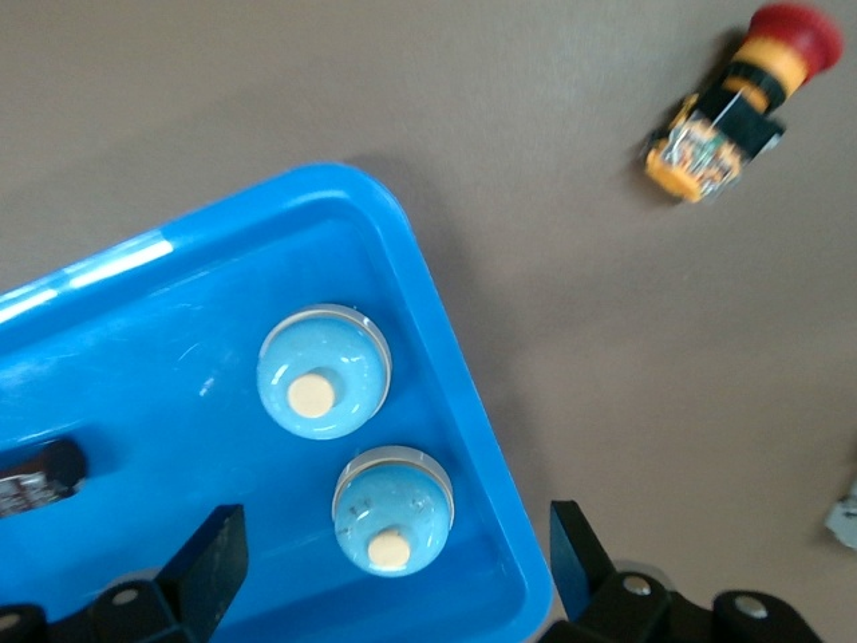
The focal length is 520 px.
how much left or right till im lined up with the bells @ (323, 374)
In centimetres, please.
Relative to the jaws, the side-to-side position of the bells @ (323, 374) is 3.6 centimetres left.

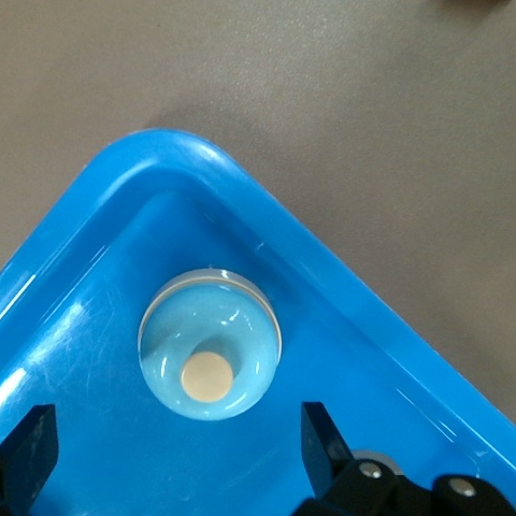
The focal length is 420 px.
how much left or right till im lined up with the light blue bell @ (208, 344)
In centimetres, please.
Relative to the jaws, the side-to-side position of the light blue bell @ (208, 344) is 1.2 centimetres right.

